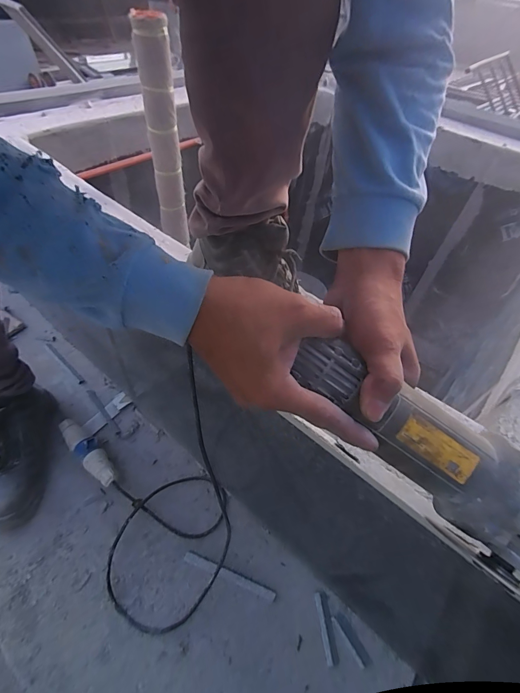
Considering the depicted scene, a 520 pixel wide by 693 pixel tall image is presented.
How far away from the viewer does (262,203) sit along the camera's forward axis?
382 mm

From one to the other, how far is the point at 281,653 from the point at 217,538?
211 millimetres

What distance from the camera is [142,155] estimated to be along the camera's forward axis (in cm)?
115.5

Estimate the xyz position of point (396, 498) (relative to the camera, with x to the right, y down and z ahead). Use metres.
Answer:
(0.130, 0.145, 0.326)

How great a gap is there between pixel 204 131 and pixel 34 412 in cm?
67.7

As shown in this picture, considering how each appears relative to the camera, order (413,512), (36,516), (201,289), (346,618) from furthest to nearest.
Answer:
(36,516)
(346,618)
(413,512)
(201,289)

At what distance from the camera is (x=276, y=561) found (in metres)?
0.67

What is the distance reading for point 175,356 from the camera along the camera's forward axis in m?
0.95

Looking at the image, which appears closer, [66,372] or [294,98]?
[294,98]

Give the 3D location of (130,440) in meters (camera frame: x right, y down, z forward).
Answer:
(-0.301, 0.219, 0.800)

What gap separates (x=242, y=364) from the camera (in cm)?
21.5

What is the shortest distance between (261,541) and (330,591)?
152 mm

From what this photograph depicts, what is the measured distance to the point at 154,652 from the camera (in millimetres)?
572

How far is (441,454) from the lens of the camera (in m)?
0.23

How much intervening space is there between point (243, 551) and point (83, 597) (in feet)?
0.96

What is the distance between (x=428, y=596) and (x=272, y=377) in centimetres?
37.5

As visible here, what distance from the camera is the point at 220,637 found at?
0.59 metres

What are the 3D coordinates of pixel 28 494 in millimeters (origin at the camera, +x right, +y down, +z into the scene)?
(-460, 295, 682)

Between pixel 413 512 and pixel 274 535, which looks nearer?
pixel 413 512

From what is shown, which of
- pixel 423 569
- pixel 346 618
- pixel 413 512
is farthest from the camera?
pixel 346 618

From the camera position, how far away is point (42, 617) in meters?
0.59

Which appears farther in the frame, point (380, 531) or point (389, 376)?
point (380, 531)

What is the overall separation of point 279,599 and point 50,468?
54.1 centimetres
